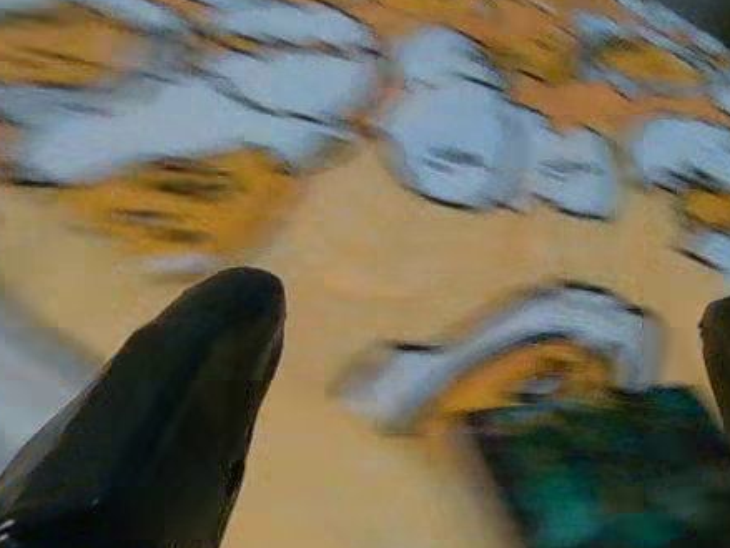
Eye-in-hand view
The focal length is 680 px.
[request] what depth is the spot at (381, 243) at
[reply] Approximately 342mm
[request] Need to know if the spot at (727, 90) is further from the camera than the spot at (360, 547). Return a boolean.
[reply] True
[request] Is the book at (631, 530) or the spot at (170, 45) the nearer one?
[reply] The book at (631, 530)
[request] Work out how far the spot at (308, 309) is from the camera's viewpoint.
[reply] Approximately 298mm
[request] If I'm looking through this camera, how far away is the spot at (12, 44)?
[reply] Approximately 439mm
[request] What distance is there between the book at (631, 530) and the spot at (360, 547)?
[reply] Approximately 95mm
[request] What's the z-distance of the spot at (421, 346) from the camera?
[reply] Approximately 290mm
